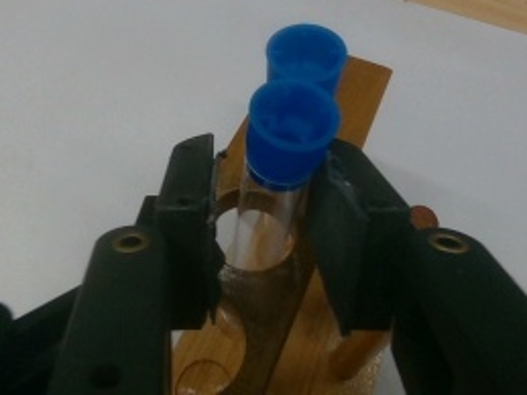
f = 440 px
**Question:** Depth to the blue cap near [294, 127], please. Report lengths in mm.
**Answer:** 69 millimeters from the camera.

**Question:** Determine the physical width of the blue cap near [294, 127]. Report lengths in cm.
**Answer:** Probably around 1.2 centimeters.

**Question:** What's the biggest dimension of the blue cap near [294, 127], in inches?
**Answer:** close to 0.7 inches

